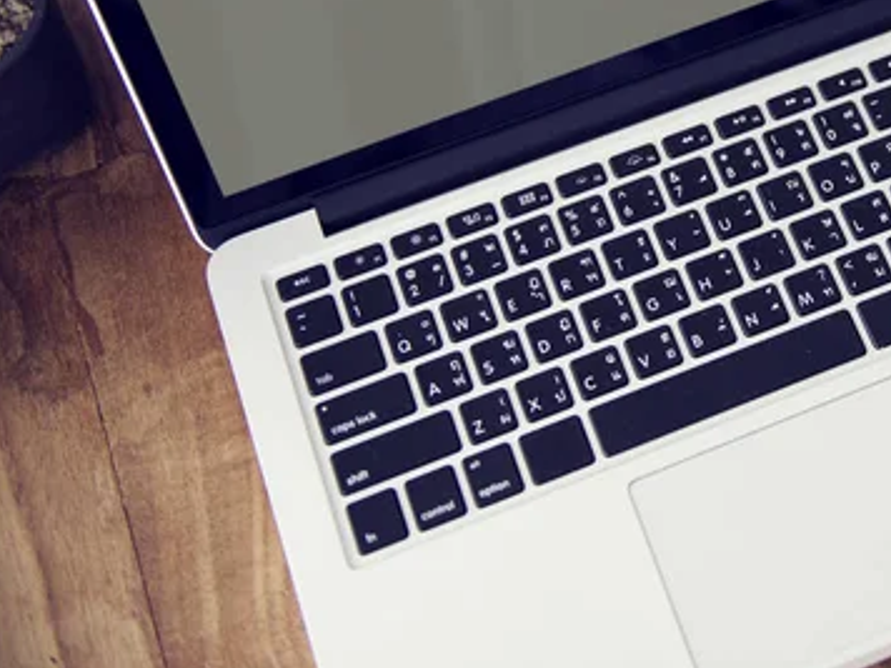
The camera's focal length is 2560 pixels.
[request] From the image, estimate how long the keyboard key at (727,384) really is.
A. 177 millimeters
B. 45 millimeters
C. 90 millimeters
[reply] C.
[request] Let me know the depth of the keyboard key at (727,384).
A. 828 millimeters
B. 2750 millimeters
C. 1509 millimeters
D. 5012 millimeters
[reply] A.
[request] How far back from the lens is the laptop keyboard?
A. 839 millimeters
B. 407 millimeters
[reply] A.
